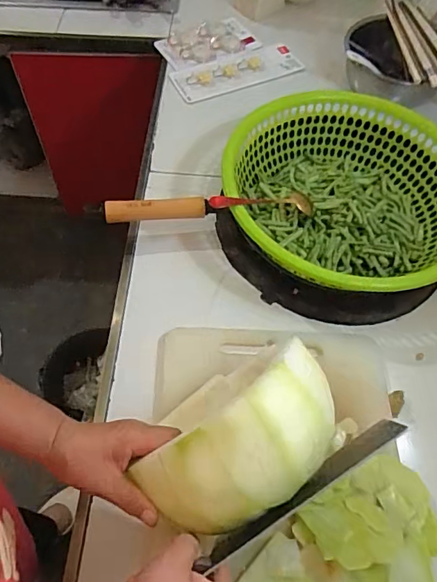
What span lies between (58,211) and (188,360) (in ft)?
3.839

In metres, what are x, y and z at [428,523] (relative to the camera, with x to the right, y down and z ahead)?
(0.220, 0.245, 0.547)

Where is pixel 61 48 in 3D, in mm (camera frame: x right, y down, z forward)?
(-353, -543, 990)

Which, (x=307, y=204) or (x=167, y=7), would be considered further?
(x=167, y=7)

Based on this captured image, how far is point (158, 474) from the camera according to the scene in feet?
1.307

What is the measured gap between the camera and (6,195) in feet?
5.216

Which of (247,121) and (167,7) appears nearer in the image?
(247,121)

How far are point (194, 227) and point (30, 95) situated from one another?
0.799 meters

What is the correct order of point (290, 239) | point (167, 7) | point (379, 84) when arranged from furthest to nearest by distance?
point (167, 7) > point (379, 84) > point (290, 239)

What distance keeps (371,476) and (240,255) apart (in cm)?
34.5

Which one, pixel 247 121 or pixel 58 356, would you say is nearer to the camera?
pixel 247 121

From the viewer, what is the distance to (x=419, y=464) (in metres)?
0.586

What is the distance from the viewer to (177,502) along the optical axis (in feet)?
1.287

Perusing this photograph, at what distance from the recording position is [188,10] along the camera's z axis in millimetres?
1023

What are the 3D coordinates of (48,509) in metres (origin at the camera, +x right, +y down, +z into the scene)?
(-0.428, 0.532, 1.167)

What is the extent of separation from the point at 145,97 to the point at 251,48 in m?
0.299

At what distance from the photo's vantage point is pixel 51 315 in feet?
4.827

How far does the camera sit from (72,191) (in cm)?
150.4

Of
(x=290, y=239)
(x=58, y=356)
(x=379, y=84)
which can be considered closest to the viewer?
(x=290, y=239)

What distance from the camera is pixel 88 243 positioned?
5.392 feet

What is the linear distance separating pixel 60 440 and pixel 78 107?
103.5 centimetres

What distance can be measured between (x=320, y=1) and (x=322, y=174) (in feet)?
1.750

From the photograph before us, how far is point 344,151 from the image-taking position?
816 mm
